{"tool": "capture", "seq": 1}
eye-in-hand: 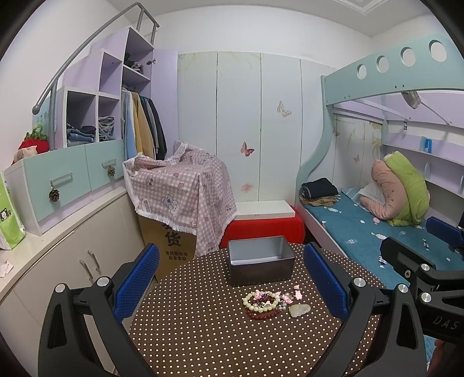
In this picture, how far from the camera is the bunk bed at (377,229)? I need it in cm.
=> Maybe 99.8 centimeters.
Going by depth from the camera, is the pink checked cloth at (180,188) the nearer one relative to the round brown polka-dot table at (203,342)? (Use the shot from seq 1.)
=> no
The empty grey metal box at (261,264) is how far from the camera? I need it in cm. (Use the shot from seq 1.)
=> Estimated at 34.9 centimeters.
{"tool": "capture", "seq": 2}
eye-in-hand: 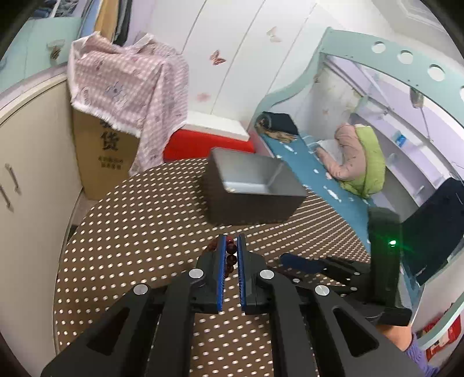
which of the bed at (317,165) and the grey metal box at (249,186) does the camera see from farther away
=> I'd go with the bed.
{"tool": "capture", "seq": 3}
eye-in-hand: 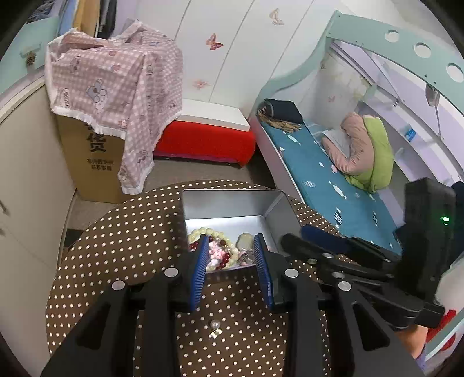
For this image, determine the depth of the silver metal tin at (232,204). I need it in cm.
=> Looks like 24.2 centimeters.
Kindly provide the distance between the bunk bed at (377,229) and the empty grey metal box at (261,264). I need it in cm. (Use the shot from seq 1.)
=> roughly 121.3 centimeters
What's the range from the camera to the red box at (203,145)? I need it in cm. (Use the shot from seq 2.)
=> Looks like 126.1 centimeters.
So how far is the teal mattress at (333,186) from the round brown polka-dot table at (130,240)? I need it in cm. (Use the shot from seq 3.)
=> 119.8 centimeters or so.
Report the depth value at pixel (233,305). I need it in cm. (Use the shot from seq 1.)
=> 31.7 centimeters.
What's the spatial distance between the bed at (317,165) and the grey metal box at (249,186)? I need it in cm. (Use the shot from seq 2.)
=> ~128.4 centimeters
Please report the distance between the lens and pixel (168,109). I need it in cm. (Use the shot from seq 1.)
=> About 139.3 centimeters.
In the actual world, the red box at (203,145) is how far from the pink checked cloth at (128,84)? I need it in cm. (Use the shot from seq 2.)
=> About 78.4 centimeters apart.
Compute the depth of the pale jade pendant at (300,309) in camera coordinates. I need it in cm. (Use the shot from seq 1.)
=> 27.8 centimeters, roughly.
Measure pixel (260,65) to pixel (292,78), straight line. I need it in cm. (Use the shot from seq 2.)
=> 32.2 centimeters or so.
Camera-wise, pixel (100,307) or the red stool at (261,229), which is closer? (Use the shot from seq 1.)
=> Pixel (100,307) is closer.
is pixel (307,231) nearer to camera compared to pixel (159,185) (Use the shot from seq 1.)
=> no
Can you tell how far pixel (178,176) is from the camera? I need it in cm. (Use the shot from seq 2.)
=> 29.2 centimeters from the camera.
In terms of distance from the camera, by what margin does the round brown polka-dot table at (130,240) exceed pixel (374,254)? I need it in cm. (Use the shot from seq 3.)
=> About 6.5 centimeters.
